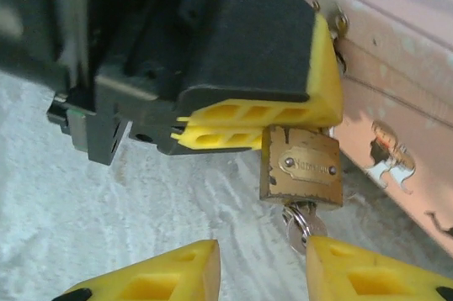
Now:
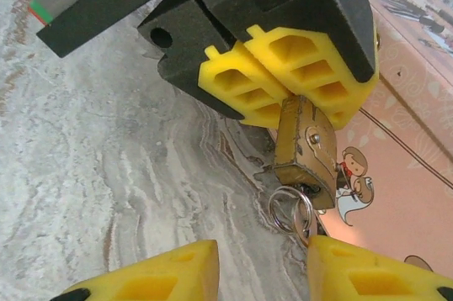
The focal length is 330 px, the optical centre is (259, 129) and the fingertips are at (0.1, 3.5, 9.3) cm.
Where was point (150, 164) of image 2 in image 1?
[227, 182]
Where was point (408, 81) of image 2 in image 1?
[385, 47]
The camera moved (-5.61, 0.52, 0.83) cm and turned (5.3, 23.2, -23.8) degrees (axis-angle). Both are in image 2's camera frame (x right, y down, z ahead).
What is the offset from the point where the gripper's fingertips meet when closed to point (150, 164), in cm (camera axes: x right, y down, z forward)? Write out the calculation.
In image 1: (227, 182)
Lens distortion: small
Corrected for the turn = (227, 182) rotated by (-5.3, -23.2, 23.8) degrees = (50, 172)
Disparity in x = 50 - 150 = -100 px
Pixels from centre = 50 - 259 = -209 px
Depth = (focal length * move right - pixels from centre * move ahead) / disparity = (330 * (-5.61) - (-209) * 0.83) / (-100) = (-1851.3 - (-173.47)) / (-100) = -1677.83 / (-100) = 16.8 cm
Right of the camera = (x - centre x) * depth / focal length = (150 - 259) * 16.8 / 330 = -5.5 cm
Down from the camera = (y - centre y) * depth / focal length = (164 - 129) * 16.8 / 330 = 1.8 cm
From the fingertips = (right, down, depth) - fingertips = (-5.5, 1.8, 16.8) - (0.1, 3.5, 9.3) = (-5.6, -1.7, 7.5) cm
If I closed now, would that point be between the fingertips? no
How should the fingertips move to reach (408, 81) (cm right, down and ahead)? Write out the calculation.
In image 1: (385, 47)
Lens distortion: small
Corrected for the turn = (385, 47) rotated by (-5.3, -23.2, 23.8) degrees = (262, 110)
Disparity in x = 262 - 408 = -146 px
Pixels from centre = 262 - 259 = 3 px
Depth = (focal length * move right - pixels from centre * move ahead) / disparity = (330 * (-5.61) - 3 * 0.83) / (-146) = (-1851.3 - 2.49) / (-146) = -1853.79 / (-146) = 12.7 cm
Right of the camera = (x - centre x) * depth / focal length = (408 - 259) * 12.7 / 330 = 5.7 cm
Down from the camera = (y - centre y) * depth / focal length = (81 - 129) * 12.7 / 330 = -1.8 cm
From the fingertips = (right, down, depth) - fingertips = (5.7, -1.8, 12.7) - (0.1, 3.5, 9.3) = (5.6, -5.3, 3.4) cm
If I closed now, would that point be between the fingertips? no
